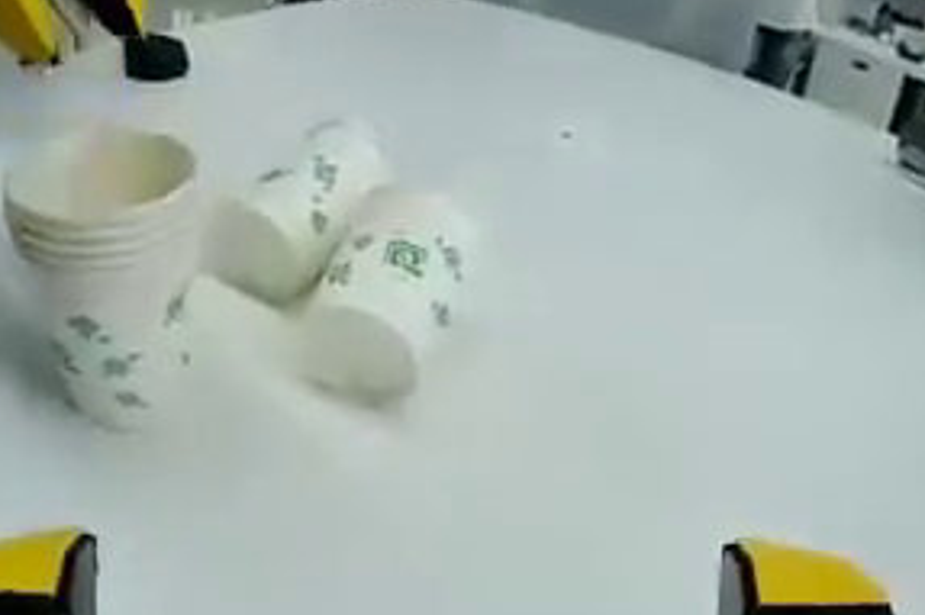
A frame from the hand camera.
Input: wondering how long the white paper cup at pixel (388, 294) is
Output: It's about 3.9 inches long.
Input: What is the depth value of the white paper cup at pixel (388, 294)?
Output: Close to 10.6 inches.
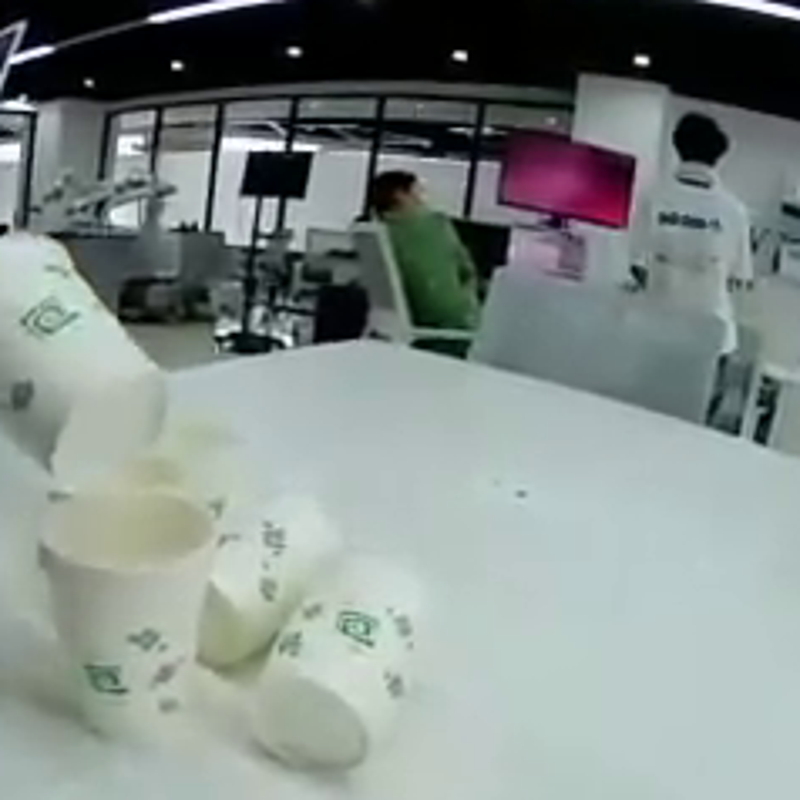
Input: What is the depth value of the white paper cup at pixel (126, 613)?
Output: Close to 10.1 inches.
